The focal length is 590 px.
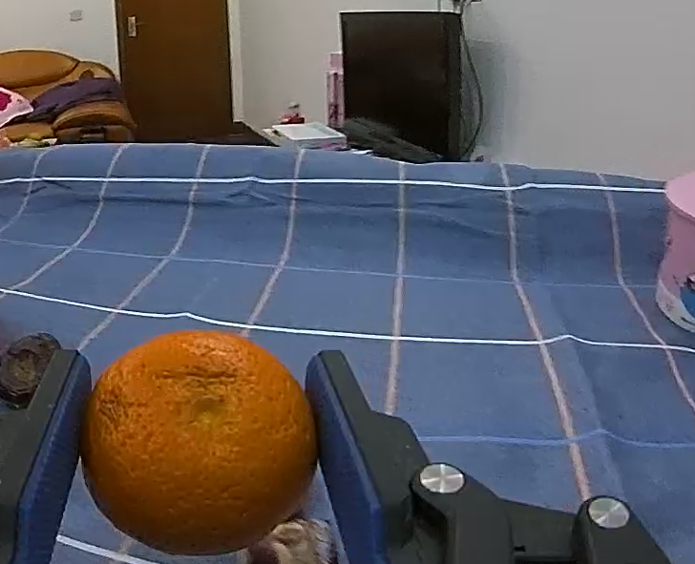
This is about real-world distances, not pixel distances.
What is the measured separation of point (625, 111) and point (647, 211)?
0.922m

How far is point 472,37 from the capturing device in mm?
1691

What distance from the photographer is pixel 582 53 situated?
4.227ft

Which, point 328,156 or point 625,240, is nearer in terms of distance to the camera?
point 625,240

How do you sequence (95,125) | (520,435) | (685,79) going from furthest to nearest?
(95,125) > (685,79) > (520,435)

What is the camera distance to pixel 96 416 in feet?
0.317

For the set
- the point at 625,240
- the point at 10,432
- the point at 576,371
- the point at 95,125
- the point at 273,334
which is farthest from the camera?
the point at 95,125

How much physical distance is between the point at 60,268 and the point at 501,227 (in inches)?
13.62

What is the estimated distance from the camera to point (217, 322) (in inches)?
14.10

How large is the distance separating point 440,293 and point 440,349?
0.248ft

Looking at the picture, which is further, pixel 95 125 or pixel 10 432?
pixel 95 125

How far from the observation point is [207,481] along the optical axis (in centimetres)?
9.3

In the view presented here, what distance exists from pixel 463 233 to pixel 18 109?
3.406m

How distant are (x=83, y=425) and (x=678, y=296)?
0.388m

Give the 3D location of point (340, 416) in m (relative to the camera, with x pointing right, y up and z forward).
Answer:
(-0.001, -0.023, 0.098)

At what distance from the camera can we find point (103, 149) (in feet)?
1.725

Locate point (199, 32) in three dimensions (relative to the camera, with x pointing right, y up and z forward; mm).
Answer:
(-1087, 1916, 4118)

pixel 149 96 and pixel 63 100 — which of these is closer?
pixel 63 100

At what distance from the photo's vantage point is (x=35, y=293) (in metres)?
0.373

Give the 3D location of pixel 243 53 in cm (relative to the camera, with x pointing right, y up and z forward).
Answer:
(-75.0, 174.7, 421.5)

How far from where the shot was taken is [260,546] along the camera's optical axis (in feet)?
0.557

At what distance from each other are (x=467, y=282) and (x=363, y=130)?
71.75 inches

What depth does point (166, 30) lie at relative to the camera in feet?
13.125
